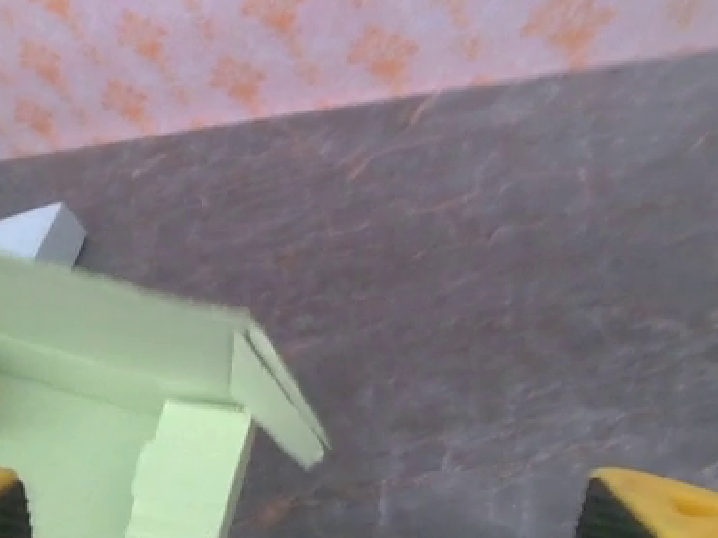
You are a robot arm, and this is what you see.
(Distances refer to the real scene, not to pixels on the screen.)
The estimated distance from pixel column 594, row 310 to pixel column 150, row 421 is 0.234 m.
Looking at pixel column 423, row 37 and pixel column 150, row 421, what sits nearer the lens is pixel column 150, row 421.
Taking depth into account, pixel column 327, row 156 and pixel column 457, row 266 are 0.176 m apart.
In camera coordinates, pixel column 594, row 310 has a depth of 0.403 m.
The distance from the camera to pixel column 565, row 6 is 0.509 m.
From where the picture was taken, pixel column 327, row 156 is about 0.588 m away.
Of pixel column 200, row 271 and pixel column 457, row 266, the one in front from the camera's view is pixel column 457, row 266.
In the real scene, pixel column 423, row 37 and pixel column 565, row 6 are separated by 0.105 m, point to point.
